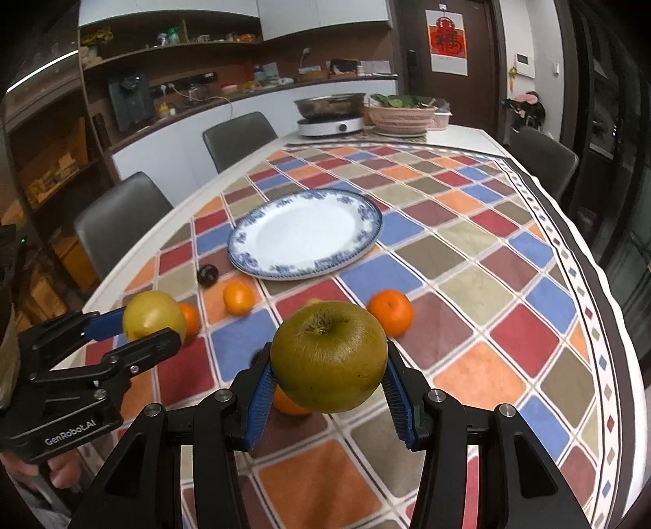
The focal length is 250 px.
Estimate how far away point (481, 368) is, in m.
0.18
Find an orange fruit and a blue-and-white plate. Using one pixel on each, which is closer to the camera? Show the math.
Orange fruit: pixel (392, 309), depth ≈ 19.7 cm
Blue-and-white plate: pixel (306, 234), depth ≈ 34.0 cm
Compare the depths: 19.7 < 34.0
Closer to the camera: orange fruit
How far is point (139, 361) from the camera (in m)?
0.10
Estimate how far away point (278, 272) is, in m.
0.28
